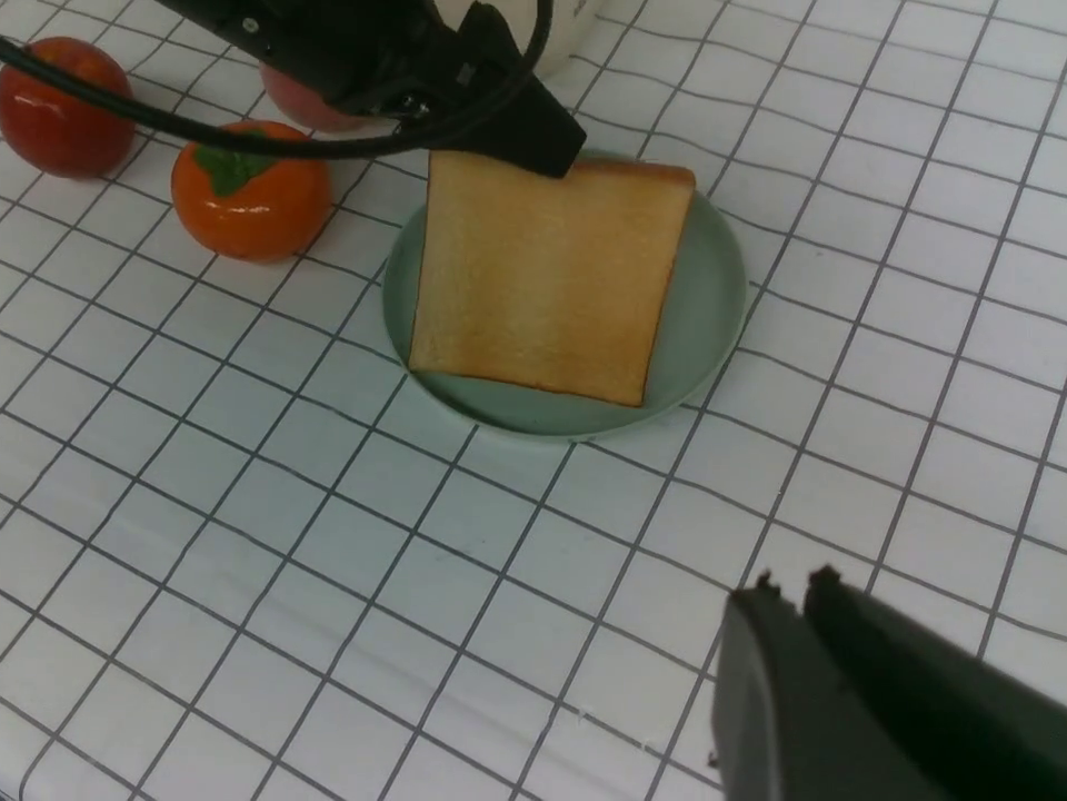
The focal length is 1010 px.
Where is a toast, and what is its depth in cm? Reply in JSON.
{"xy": [552, 278], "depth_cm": 49.1}
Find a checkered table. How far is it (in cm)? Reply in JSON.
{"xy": [218, 444], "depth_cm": 52.9}
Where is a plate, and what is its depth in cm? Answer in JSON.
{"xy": [708, 300], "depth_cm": 51.9}
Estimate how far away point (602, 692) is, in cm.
43.6
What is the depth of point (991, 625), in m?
0.426
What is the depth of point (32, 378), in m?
0.570
